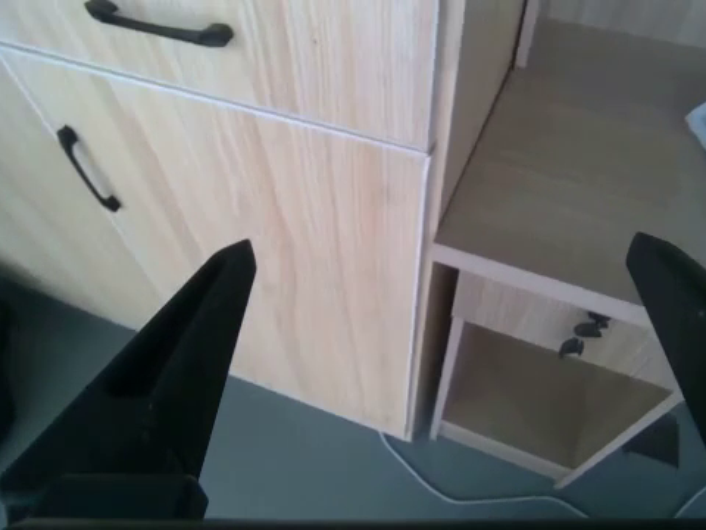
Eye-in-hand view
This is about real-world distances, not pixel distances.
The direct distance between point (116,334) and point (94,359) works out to 3 in.
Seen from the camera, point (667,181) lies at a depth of 19 in.
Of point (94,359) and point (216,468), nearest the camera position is point (216,468).
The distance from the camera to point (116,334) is 47 in.
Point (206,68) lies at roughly 16 in from the camera.
